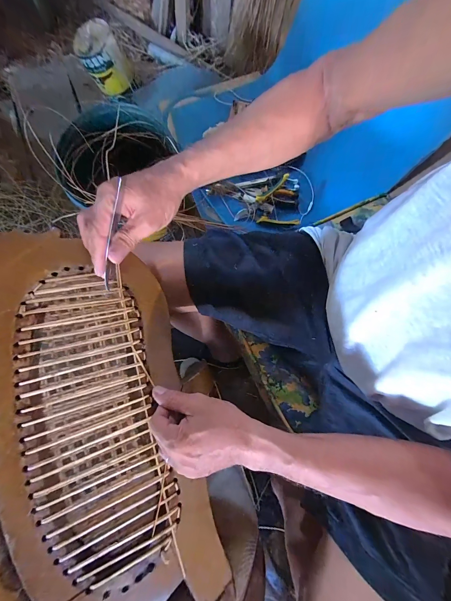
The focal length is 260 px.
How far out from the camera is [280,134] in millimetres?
317

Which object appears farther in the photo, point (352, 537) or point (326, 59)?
point (352, 537)

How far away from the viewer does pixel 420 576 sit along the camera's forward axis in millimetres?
301

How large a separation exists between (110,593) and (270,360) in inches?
14.22

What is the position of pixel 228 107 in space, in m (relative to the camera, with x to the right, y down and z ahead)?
(0.010, -0.581, 0.780)

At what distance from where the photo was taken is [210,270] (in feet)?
1.37

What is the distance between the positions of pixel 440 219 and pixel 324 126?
195 millimetres

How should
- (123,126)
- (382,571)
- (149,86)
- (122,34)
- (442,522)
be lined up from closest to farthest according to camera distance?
(442,522), (382,571), (123,126), (149,86), (122,34)

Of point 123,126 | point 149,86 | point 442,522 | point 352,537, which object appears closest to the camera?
point 442,522

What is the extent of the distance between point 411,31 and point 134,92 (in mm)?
1170

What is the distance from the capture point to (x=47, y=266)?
0.31m

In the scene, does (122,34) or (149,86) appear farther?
(122,34)

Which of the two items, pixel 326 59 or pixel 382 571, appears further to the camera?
pixel 382 571

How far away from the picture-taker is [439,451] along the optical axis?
0.30 metres

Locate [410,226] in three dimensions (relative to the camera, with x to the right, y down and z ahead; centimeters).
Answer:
(16.5, -6.6, 23.1)

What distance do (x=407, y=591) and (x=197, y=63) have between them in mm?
1508

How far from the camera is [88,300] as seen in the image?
329 millimetres

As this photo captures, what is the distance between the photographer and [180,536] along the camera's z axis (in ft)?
1.07

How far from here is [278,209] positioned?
2.442 feet

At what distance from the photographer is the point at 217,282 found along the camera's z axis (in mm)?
429

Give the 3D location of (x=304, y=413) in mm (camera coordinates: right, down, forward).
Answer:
(142, 202, 464)

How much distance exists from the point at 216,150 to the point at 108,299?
226 millimetres

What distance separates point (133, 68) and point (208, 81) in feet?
1.21
